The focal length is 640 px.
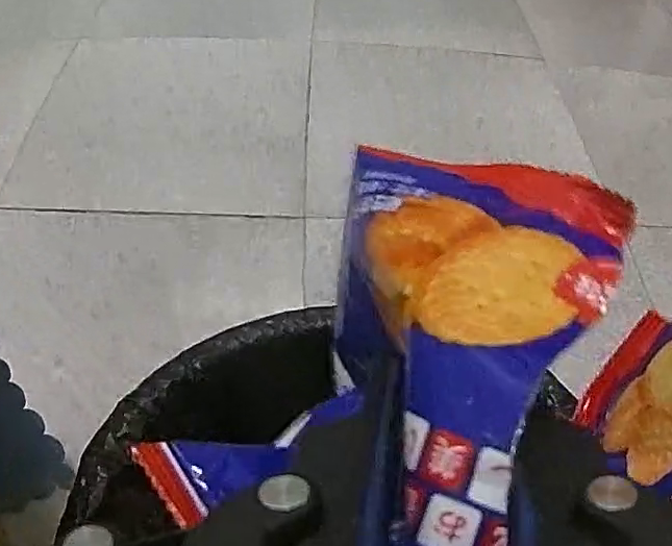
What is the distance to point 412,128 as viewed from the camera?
1.063m

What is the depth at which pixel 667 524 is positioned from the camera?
0.240 feet

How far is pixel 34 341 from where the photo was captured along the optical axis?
753 millimetres

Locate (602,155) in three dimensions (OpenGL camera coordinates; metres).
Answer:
(0.471, 0.206, -1.054)

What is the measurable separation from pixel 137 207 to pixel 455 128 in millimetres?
549

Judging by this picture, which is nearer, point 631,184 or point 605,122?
point 631,184

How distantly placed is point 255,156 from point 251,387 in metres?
0.619

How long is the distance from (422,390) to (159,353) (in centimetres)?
68.8

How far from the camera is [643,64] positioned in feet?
4.214

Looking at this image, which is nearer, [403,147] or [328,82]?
[403,147]

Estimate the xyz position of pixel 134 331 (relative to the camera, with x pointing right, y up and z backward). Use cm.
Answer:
(-25.4, -7.6, -77.5)

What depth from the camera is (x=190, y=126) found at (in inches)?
40.59

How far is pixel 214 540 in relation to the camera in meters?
0.080

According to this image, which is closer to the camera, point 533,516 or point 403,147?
point 533,516

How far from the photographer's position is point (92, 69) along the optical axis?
112.3 cm

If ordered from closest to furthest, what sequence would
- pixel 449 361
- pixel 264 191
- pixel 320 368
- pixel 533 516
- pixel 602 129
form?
pixel 533 516 → pixel 449 361 → pixel 320 368 → pixel 264 191 → pixel 602 129

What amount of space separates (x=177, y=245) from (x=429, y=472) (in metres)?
0.797

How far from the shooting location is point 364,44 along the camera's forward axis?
1.225 metres

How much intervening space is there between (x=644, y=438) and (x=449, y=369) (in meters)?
0.112

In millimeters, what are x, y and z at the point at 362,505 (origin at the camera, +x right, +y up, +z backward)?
(3, -33, -88)

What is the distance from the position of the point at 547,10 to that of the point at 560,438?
5.030ft

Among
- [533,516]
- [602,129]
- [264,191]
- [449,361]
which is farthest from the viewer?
[602,129]

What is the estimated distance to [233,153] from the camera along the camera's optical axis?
990mm
